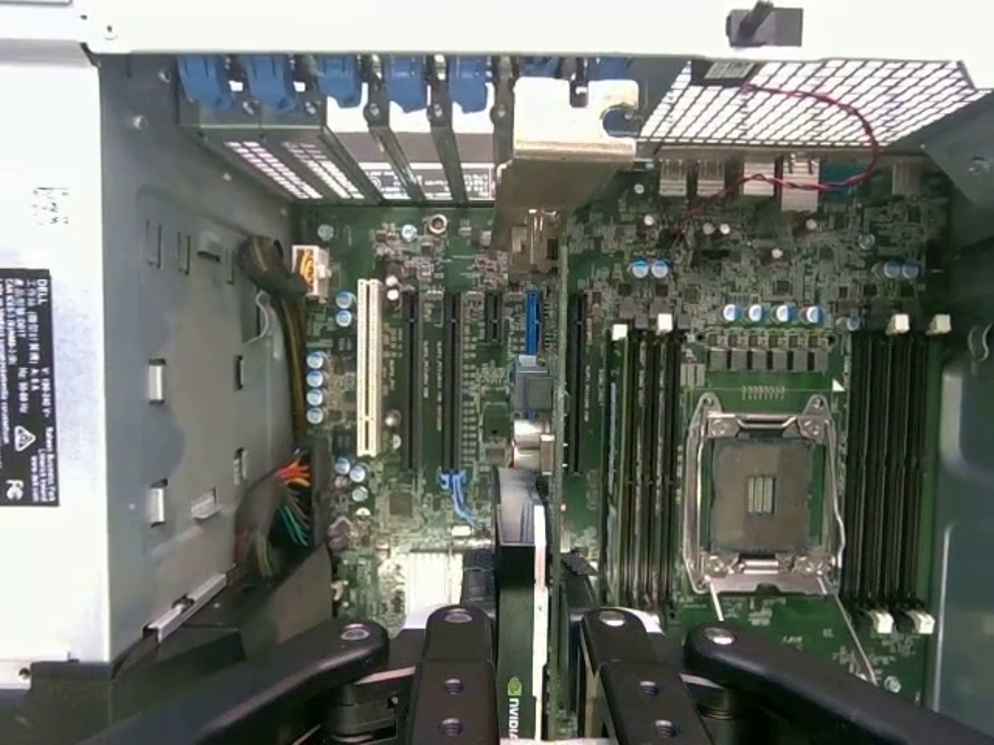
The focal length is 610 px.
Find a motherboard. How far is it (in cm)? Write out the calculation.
Location: (733, 353)
Endpoints: (312, 439), (933, 435)
Span in pixels = √((933 − 312)² + (439 − 435)²) = 621 px
True span ≈ 31.3 cm
Depth = focal length × true span ÷ span in pixels = 610 × 31.3 ÷ 621 = 30.7 cm
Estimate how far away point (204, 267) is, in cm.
21.9
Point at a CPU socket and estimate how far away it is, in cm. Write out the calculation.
Location: (761, 485)
Endpoints: (762, 413), (762, 585)
Span in pixels = 585 − 413 = 172 px
True span ≈ 8.6 cm
Depth = focal length × true span ÷ span in pixels = 610 × 8.6 ÷ 172 = 30.5 cm
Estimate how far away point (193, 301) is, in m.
0.212
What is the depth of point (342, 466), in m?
0.303
